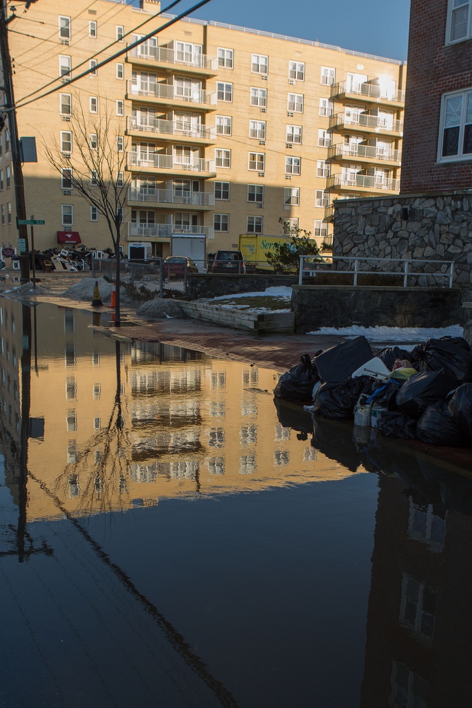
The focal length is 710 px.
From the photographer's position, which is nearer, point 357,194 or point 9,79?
point 9,79

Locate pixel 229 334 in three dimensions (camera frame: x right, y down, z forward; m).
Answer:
(-0.14, -0.47, 17.58)

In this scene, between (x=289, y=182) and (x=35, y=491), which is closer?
(x=35, y=491)

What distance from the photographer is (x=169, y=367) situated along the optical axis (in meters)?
12.8

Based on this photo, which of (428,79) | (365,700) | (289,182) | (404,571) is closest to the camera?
(365,700)

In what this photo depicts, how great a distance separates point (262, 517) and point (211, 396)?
16.0ft

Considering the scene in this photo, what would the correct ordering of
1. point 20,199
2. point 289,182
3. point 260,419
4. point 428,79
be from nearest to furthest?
point 260,419 < point 428,79 < point 20,199 < point 289,182

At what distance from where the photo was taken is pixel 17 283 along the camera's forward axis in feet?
131

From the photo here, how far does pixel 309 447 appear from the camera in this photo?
7536 millimetres

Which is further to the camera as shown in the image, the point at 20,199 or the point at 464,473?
the point at 20,199

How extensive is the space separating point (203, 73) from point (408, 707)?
54.2 m

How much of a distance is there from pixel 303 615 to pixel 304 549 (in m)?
0.96

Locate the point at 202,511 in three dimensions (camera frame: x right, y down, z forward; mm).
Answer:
(-259, 1221, 5451)

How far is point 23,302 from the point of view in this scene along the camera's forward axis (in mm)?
27111

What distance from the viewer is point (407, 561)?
179 inches

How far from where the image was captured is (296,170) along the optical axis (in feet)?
189

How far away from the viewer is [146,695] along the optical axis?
9.95ft

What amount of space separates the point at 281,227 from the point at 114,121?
1495cm

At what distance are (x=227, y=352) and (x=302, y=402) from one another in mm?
5040

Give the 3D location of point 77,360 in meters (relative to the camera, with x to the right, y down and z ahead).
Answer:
(-2.89, 0.13, 13.13)

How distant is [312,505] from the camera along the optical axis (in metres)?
5.67

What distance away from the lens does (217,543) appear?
478cm

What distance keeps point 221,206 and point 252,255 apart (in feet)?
42.0
